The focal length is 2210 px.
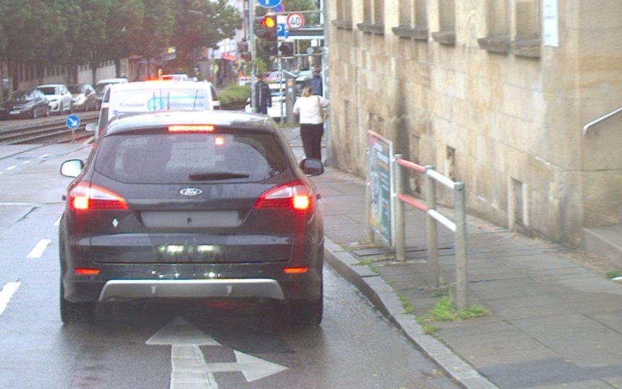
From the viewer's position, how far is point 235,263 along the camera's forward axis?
558 inches

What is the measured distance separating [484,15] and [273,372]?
11.5 meters

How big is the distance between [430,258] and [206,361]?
642cm

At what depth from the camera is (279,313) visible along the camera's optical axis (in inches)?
586

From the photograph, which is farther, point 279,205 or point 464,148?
point 464,148

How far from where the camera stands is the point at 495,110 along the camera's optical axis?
24.3 meters

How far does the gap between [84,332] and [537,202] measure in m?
8.27

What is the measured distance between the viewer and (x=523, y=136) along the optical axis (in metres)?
22.3

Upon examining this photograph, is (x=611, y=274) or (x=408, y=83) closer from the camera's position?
(x=611, y=274)

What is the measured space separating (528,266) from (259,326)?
16.3ft

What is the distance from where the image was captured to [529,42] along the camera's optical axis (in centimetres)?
2178

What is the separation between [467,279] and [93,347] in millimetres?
4516

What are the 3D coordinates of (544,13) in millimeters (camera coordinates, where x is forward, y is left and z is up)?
(21412, -2266, 1735)

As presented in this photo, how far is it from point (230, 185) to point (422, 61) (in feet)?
56.3

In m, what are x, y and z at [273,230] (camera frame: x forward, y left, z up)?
(14.21, 0.24, -0.23)

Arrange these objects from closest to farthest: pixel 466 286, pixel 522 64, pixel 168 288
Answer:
1. pixel 168 288
2. pixel 466 286
3. pixel 522 64

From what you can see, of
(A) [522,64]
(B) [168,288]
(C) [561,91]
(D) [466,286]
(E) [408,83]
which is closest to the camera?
(B) [168,288]

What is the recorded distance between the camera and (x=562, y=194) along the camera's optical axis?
20235 mm

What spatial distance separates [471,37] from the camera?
87.7 feet

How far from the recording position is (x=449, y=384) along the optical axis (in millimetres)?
12765

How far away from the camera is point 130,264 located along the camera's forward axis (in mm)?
14140

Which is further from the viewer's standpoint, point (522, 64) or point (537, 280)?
point (522, 64)

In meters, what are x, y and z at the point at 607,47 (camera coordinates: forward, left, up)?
(18.85, -2.53, 1.24)
